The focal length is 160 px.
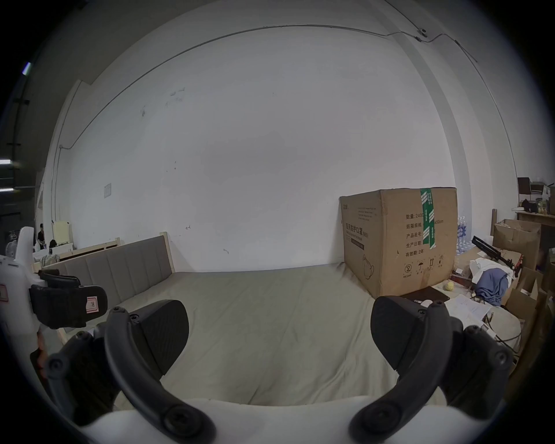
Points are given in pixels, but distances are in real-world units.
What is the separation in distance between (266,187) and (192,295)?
920mm

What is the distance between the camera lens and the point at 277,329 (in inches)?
21.64

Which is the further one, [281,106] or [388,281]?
[281,106]

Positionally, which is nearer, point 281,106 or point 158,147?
point 281,106

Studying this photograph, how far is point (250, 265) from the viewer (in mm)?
1290

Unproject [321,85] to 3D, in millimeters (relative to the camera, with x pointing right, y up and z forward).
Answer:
(393, 1207, 1098)

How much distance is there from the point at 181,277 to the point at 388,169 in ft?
6.40

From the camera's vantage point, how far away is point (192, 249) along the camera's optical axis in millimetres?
1325

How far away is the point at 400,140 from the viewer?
3.507 feet

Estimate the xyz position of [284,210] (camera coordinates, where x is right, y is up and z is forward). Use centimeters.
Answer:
(5.6, 8.8, 123.4)

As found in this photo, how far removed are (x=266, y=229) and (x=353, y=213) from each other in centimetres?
64.9

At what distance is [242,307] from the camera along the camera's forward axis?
729mm

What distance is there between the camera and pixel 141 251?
3.213 ft

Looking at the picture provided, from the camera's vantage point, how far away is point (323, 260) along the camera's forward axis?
1238mm

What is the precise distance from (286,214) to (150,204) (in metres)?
1.36

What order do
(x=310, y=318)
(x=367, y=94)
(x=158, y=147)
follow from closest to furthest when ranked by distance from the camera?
(x=310, y=318) → (x=367, y=94) → (x=158, y=147)

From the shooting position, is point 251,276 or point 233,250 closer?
point 251,276

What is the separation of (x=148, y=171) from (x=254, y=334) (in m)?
1.75

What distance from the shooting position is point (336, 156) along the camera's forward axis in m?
1.16

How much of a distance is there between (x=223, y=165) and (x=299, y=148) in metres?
0.61

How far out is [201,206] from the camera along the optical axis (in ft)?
4.22

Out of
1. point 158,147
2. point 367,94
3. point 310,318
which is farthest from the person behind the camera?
point 158,147

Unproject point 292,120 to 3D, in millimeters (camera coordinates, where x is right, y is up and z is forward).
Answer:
(122, 819, 1161)
